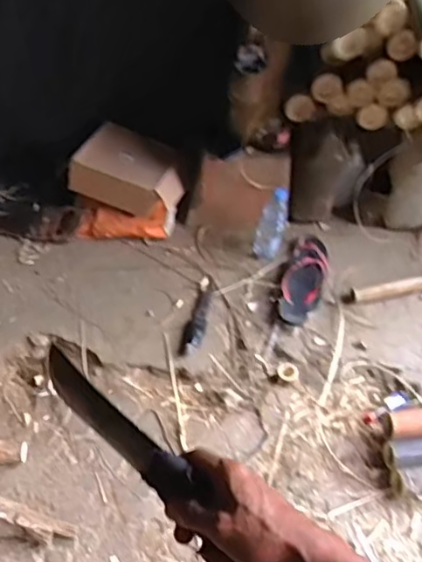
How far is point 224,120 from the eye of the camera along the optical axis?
1741 mm

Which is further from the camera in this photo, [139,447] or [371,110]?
[371,110]

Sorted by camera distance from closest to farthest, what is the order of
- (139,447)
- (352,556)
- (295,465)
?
(352,556) < (139,447) < (295,465)

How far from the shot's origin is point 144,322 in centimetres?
170.4

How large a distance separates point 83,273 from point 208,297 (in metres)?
0.379

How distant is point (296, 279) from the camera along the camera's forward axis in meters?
1.774

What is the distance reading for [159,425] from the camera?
152.1 cm

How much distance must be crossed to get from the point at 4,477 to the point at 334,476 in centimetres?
81.1

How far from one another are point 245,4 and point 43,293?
2.895 feet

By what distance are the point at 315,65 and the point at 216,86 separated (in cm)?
25.0

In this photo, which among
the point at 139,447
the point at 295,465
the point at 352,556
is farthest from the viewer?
the point at 295,465

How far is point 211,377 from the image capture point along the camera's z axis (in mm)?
1639

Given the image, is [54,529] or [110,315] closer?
[54,529]

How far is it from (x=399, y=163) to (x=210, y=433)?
2.980 ft

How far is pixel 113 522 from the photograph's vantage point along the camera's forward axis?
1.360 metres

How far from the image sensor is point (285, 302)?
1.730m

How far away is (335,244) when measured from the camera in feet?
6.268

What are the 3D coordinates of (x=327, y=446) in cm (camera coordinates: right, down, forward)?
(28.8, 42.3, 153.5)

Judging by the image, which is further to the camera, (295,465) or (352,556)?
(295,465)

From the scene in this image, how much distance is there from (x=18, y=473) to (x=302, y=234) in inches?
42.07

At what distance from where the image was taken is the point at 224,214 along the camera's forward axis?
74.12 inches

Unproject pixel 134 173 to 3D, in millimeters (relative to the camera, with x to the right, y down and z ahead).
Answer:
(-227, -295, 1825)

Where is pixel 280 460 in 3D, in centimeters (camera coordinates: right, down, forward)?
(17.2, 45.4, 150.7)
